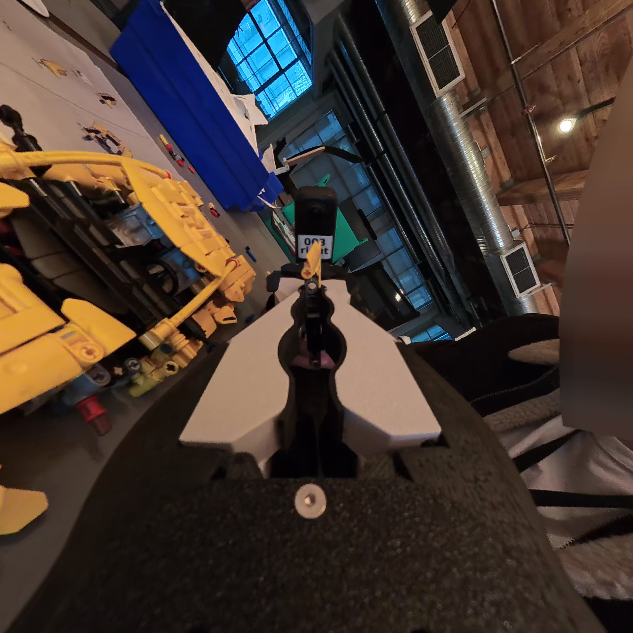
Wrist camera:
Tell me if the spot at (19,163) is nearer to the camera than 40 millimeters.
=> no
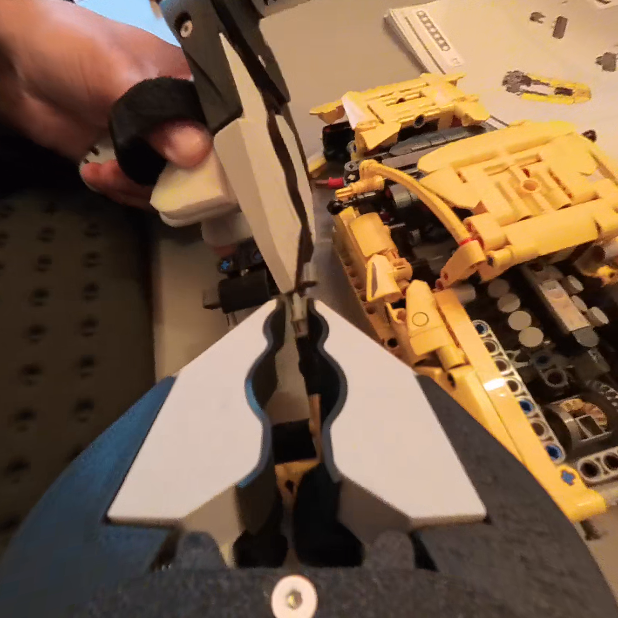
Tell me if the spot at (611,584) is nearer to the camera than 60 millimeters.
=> no
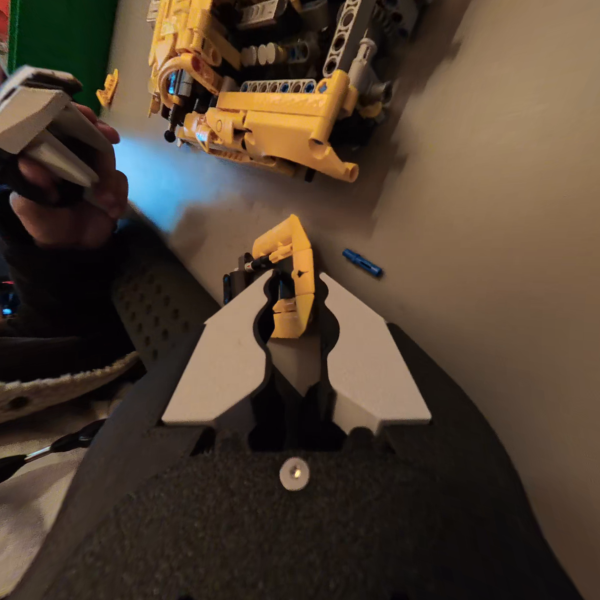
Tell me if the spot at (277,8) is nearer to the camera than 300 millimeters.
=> yes
